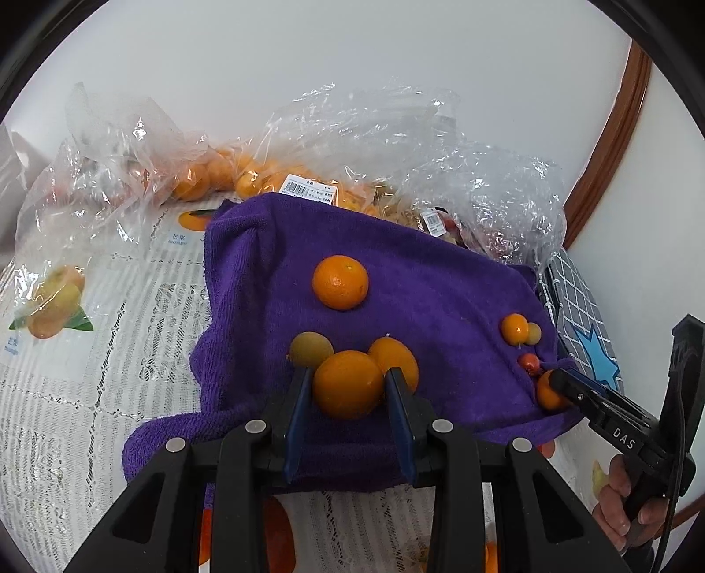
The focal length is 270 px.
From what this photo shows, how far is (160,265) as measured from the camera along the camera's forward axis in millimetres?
169

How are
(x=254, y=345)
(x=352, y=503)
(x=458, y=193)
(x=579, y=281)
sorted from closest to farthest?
(x=352, y=503), (x=254, y=345), (x=458, y=193), (x=579, y=281)

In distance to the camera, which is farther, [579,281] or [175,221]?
[579,281]

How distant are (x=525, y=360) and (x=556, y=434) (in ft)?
0.267

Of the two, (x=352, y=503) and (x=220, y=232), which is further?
(x=220, y=232)

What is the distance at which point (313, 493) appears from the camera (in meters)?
0.111

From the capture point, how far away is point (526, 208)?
0.306 m

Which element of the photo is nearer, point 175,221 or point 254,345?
point 254,345

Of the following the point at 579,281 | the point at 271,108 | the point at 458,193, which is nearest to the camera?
the point at 271,108

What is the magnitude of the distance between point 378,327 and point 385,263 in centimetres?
8.6

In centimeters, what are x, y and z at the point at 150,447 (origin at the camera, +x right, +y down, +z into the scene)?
(-7.7, 5.5, 7.3)

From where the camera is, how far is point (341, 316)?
0.634 feet

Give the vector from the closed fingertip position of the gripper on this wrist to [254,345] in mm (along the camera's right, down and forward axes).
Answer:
(-53, -12, 15)

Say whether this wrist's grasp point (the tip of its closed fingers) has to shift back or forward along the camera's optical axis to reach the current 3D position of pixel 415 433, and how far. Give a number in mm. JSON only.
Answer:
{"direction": "back", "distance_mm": 56}

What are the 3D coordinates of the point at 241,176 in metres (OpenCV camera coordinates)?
(-0.116, -0.141, 0.255)

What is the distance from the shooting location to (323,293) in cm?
18.4

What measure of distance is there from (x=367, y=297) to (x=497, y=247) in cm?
25.1

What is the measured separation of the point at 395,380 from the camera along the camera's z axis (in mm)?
106

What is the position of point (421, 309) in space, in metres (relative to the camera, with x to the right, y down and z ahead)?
(0.064, 0.003, 0.232)

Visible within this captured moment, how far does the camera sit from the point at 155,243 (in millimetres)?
178

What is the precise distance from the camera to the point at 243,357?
12.7 cm

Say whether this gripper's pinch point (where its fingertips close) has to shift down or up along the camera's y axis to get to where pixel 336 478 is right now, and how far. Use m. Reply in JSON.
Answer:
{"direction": "down", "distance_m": 0.041}

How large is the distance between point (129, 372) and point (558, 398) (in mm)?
318

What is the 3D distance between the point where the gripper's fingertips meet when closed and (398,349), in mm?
38

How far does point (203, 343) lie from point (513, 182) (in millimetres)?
387

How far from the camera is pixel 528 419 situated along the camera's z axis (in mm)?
182

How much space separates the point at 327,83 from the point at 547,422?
429 mm
